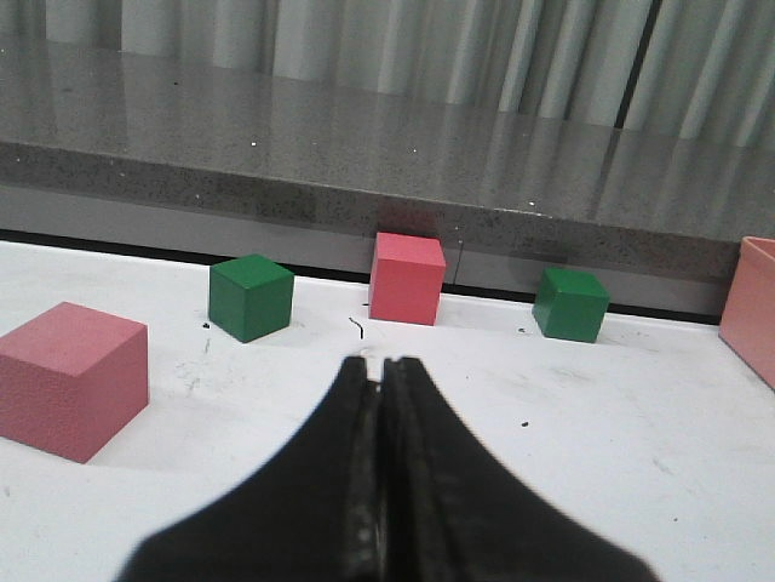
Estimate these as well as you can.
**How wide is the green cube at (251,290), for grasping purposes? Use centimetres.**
6.3

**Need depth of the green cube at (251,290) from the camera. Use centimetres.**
44.5

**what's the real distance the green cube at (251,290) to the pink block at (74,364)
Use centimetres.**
14.8

